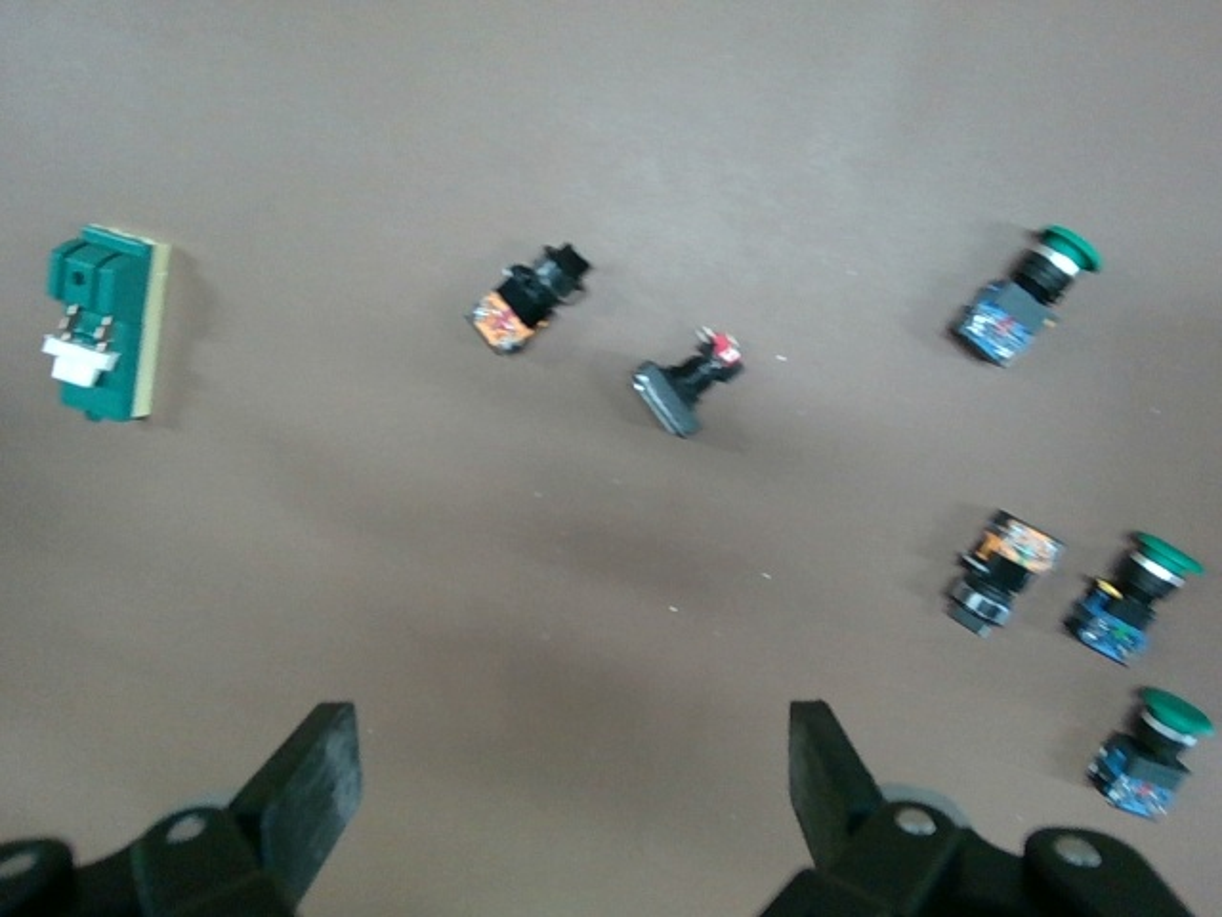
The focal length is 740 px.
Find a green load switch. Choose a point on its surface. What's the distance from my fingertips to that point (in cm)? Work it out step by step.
Where the fingertips would meet: at (567, 730), depth ≈ 16.4 cm
Green load switch: at (107, 276), depth ≈ 44.7 cm
Forward = object depth − fingertip depth = 44.7 − 16.4 = 28.3 cm
Right of the fingertips ≈ -30.0 cm
Down from the fingertips ≈ -17.3 cm
Straight-line distance = √(forward² + right² + down²) = √(28.3² + (-30.0)² + (-17.3)²) = 44.7 cm
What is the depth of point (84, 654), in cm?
56.5
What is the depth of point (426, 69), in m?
0.446
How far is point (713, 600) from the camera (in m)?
0.506
